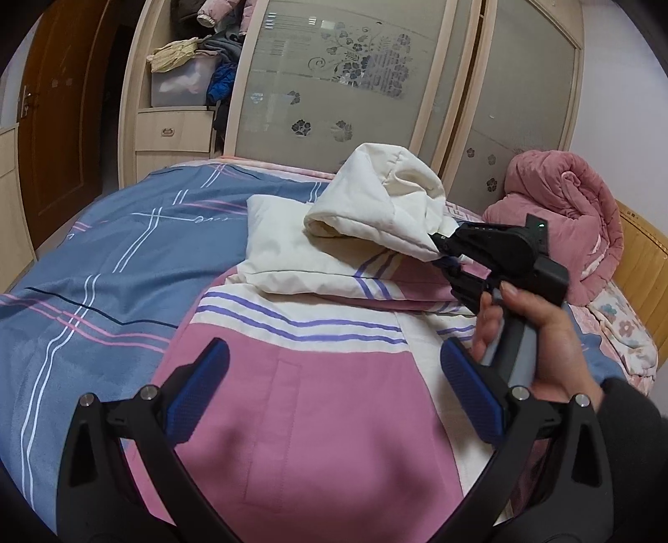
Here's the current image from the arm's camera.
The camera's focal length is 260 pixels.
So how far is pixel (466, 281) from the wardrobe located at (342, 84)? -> 950 mm
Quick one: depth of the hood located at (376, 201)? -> 279 mm
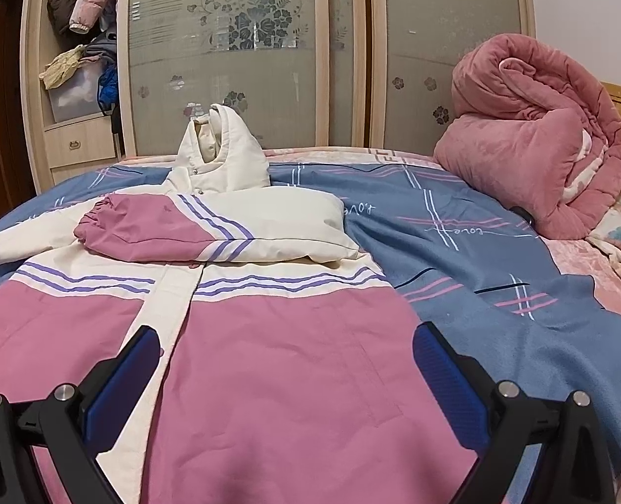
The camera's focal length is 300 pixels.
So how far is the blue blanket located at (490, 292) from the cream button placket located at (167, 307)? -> 382 mm
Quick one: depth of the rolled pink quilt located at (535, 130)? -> 561 mm
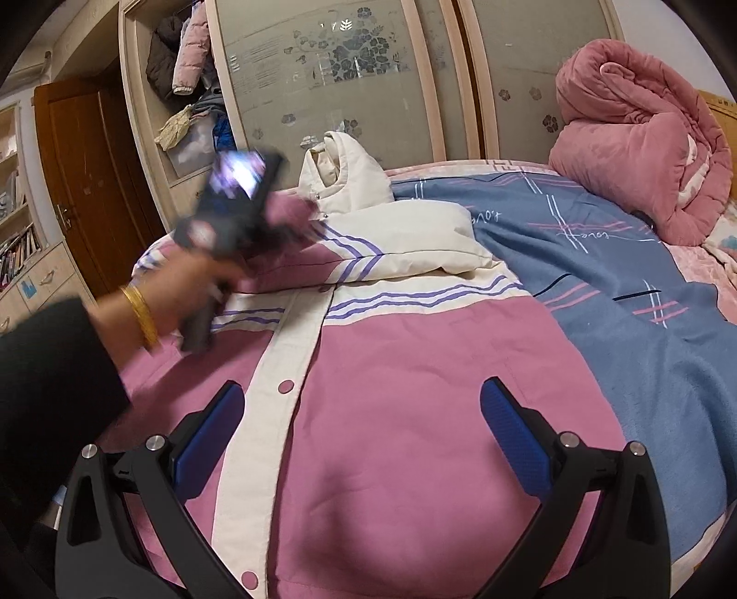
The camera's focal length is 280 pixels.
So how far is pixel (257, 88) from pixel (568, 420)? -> 1294 mm
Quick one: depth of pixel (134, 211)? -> 1647 mm
